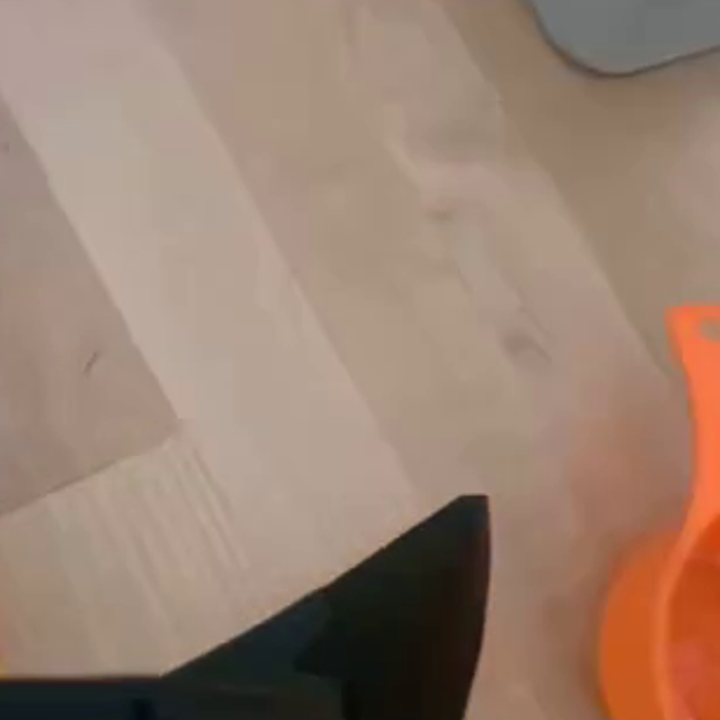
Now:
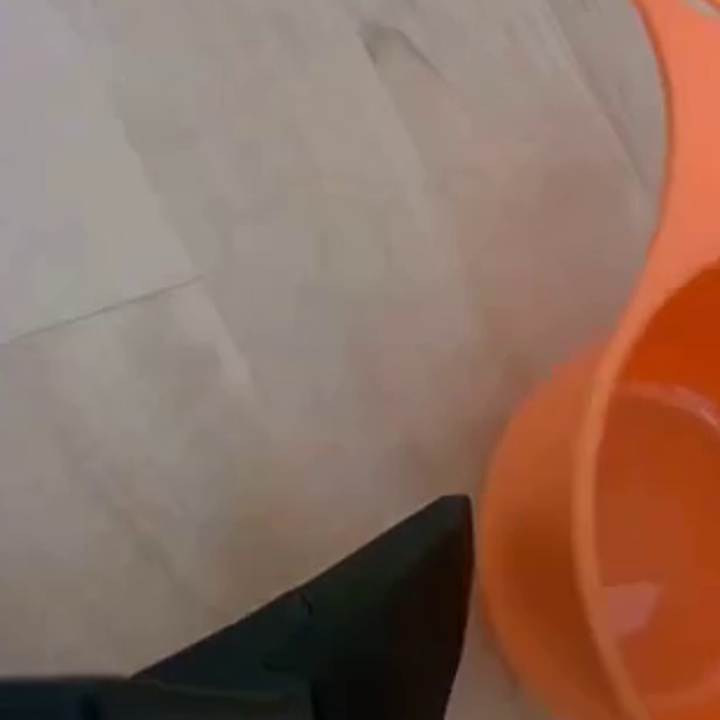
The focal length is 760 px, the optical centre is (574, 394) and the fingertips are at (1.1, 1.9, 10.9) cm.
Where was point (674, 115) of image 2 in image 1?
[697, 417]
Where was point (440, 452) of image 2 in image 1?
[567, 602]
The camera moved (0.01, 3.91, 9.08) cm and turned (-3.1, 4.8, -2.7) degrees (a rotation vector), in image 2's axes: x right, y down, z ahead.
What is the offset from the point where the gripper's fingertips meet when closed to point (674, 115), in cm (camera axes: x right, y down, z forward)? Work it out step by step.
Same point in image 1: (697, 417)
Lens distortion: small
Without the rotation = (697, 417) rotated by (3.1, -4.8, 2.7) degrees = (632, 380)
Parallax in y = 380 - 115 = 265 px
Pixels from centre = 380 - 394 = -14 px
Depth = (focal length * move down - pixels from centre * move ahead) / parallax = (760 * 3.91 - (-14) * 9.08) / 265 = (2971.6 - (-127.12)) / 265 = 3098.72 / 265 = 11.7 cm
Right of the camera = (x - centre x) * depth / focal length = (674 - 574) * 11.7 / 760 = 1.5 cm
Down from the camera = (y - centre y) * depth / focal length = (115 - 394) * 11.7 / 760 = -4.3 cm
From the fingertips = (right, down, depth) - fingertips = (1.5, -4.3, 11.7) - (1.1, 1.9, 10.9) = (0.4, -6.2, 0.8) cm
Between the fingers? no
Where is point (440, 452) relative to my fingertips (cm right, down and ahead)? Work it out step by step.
Same point in image 1: (567, 602)
Lens distortion: small
Without the rotation = (567, 602) rotated by (3.1, -4.8, 2.7) degrees = (495, 557)
Parallax in y = 557 - 452 = 105 px
Pixels from centre = 557 - 394 = 163 px
Depth = (focal length * move down - pixels from centre * move ahead) / parallax = (760 * 3.91 - 163 * 9.08) / 105 = (2971.6 - 1480.04) / 105 = 1491.56 / 105 = 14.2 cm
Right of the camera = (x - centre x) * depth / focal length = (440 - 574) * 14.2 / 760 = -2.5 cm
Down from the camera = (y - centre y) * depth / focal length = (452 - 394) * 14.2 / 760 = 1.1 cm
From the fingertips = (right, down, depth) - fingertips = (-2.5, 1.1, 14.2) - (1.1, 1.9, 10.9) = (-3.6, -0.8, 3.3) cm
Between the fingers? no
